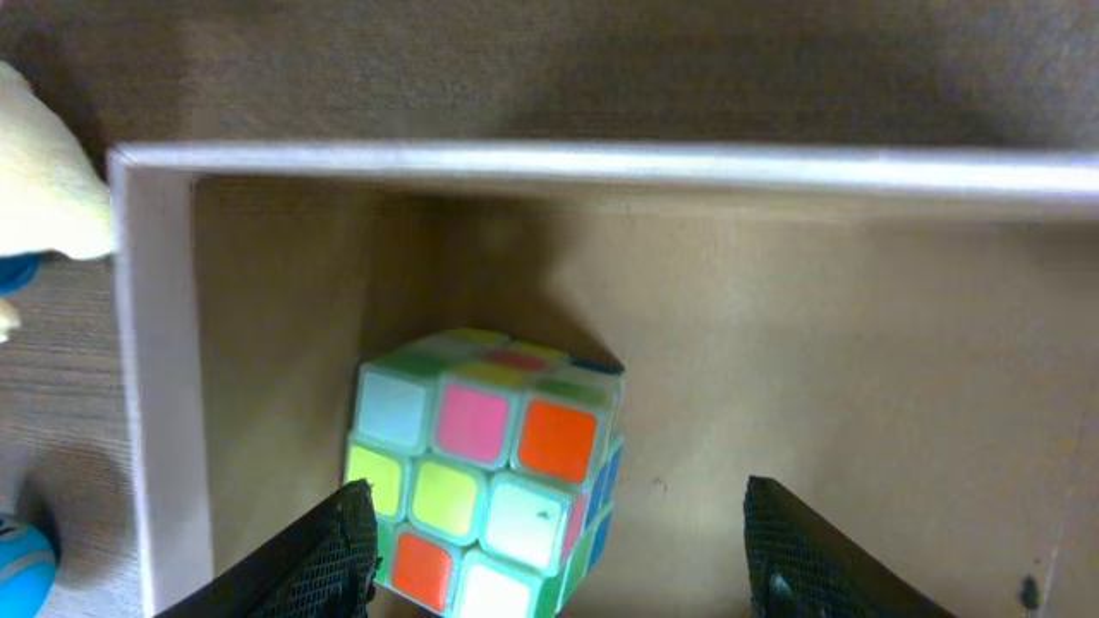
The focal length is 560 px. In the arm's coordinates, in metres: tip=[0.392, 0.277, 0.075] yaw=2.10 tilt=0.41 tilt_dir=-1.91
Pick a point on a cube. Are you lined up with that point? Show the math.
Cube: at (498, 490)
Where the gripper would land: (577, 455)
Error right in the picture ≈ -0.017 m
Error up in the picture ≈ -0.009 m
Picture right, in the arm's axes = (cos(yaw), sin(yaw)) = (cos(2.10), sin(2.10)) = (-0.505, 0.863)
Picture up, in the arm's axes = (-sin(yaw), cos(yaw)) = (-0.863, -0.505)
Move = error right · picture right + error up · picture up = -0.017 · (-0.505, 0.863) + (-0.009) · (-0.863, -0.505) = (0.016, -0.010) m
New position = tip + move = (0.392, 0.277) + (0.016, -0.010) = (0.408, 0.267) m
Length of the move = √(0.016² + (-0.010)²) = 0.019 m
Lined up (within 0.02 m)? 0.019 < 0.02, so yes
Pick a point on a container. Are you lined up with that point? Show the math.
Container: at (517, 163)
Where the gripper would land: (577, 455)
Error right in the picture ≈ 0.001 m
Error up in the picture ≈ 0.056 m
Picture right, in the arm's axes = (cos(yaw), sin(yaw)) = (cos(2.10), sin(2.10)) = (-0.505, 0.863)
Picture up, in the arm's axes = (-sin(yaw), cos(yaw)) = (-0.863, -0.505)
Move = error right · picture right + error up · picture up = 0.001 · (-0.505, 0.863) + 0.056 · (-0.863, -0.505) = (-0.049, -0.027) m
New position = tip + move = (0.392, 0.277) + (-0.049, -0.027) = (0.343, 0.250) m
Length of the move = √((-0.049)² + (-0.027)²) = 0.056 m
Lined up (within 0.02 m)? 0.056 ≥ 0.02, so no
